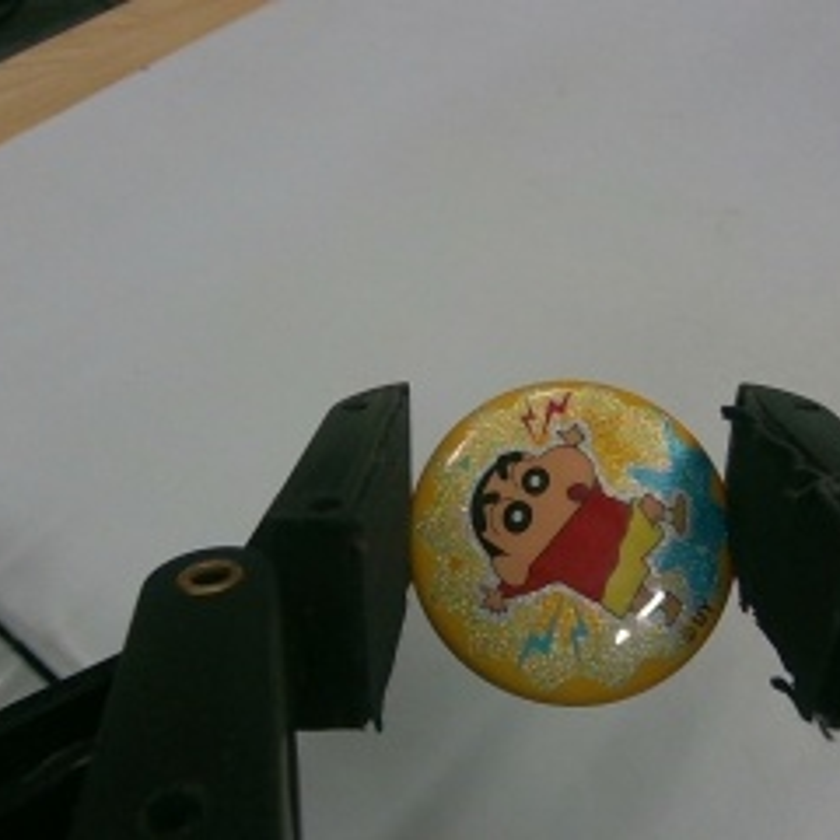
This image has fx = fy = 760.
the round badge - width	3.7 cm
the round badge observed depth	8.9 cm
